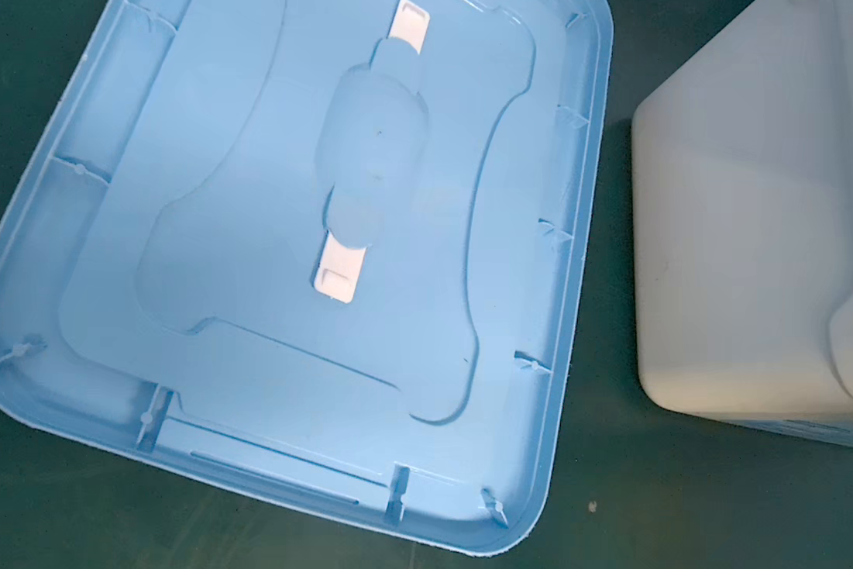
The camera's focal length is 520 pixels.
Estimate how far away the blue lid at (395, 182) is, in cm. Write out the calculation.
Physical span ~ 25.2 cm
Edges: (72, 78), (585, 244)
Span in the image = sqrt((585 - 72)**2 + (244 - 78)**2) = 539 px
Depth = focal length * physical span / span in the image = 520 * 25.2 / 539 = 24.3 cm
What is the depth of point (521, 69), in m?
0.300
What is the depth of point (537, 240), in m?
0.281
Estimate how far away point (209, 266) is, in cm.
21.4
